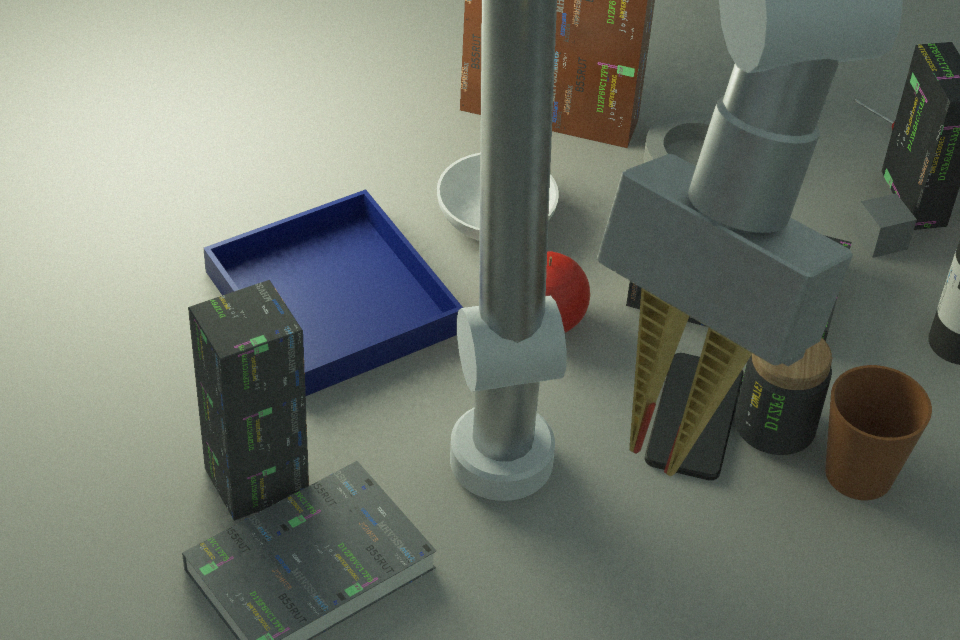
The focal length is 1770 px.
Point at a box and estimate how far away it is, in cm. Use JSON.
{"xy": [927, 136], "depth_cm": 180.3}
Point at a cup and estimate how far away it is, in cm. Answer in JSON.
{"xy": [875, 413], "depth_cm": 161.8}
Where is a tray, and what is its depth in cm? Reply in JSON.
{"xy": [342, 286], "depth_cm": 176.6}
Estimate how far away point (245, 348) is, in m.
1.419
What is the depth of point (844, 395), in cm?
159.6
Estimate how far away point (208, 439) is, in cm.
154.4
